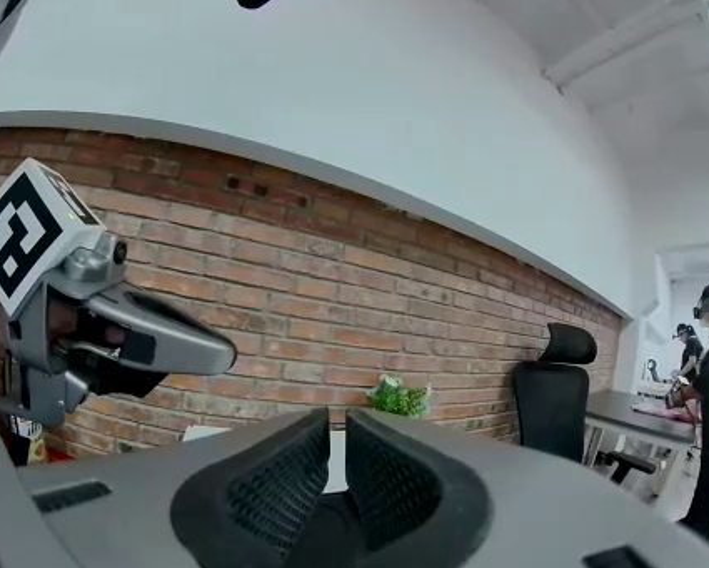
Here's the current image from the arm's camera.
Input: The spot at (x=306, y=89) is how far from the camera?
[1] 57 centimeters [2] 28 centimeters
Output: 1
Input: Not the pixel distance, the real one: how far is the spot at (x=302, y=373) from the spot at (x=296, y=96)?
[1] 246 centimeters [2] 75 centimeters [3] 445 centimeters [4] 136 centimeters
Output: 2
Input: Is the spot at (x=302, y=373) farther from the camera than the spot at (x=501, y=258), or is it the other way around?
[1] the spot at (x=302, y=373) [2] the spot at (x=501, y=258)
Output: 2
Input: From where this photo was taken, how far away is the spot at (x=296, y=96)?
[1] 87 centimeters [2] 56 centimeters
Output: 2
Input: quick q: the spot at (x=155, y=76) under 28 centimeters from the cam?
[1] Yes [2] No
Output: 2
